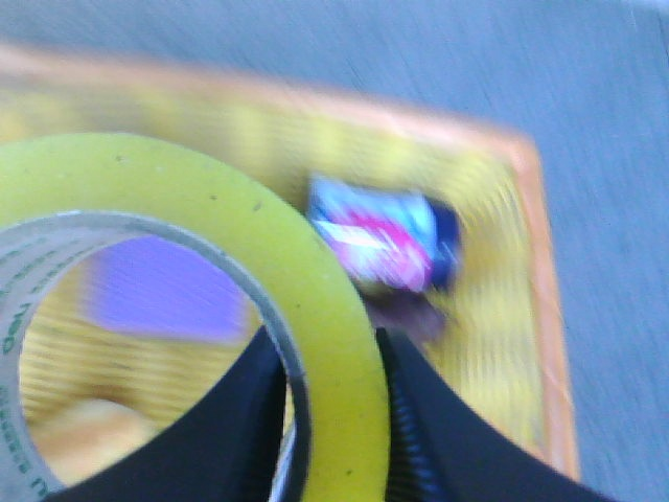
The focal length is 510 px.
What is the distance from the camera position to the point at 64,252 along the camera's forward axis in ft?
0.351

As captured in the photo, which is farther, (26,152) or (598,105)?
(598,105)

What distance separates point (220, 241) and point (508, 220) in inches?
9.25

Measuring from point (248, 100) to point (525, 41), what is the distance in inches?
9.34

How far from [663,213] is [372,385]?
0.360 meters

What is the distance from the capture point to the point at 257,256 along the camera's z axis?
81 mm

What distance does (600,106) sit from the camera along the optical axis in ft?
1.247

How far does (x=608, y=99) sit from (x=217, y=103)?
0.292 meters

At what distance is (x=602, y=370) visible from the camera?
318mm

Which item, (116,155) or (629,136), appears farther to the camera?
(629,136)

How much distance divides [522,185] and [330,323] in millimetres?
229

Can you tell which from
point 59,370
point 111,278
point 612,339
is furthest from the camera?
point 612,339

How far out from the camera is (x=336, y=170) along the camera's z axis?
0.942ft

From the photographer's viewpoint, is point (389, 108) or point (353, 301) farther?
point (389, 108)

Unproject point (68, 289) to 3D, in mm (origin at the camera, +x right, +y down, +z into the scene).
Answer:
(-135, 26, 266)

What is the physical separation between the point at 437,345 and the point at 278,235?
0.227m

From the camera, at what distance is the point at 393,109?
272 millimetres

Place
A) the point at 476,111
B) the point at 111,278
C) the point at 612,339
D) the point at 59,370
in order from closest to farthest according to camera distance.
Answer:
the point at 111,278 < the point at 59,370 < the point at 612,339 < the point at 476,111

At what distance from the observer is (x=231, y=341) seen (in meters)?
0.272

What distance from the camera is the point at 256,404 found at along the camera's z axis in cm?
8.1

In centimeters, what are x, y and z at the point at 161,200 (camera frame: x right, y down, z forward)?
(-2.6, -0.6, 7.9)

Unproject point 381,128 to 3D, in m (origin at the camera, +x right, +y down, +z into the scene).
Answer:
(0.026, -0.058, 0.272)

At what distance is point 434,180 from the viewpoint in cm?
28.9
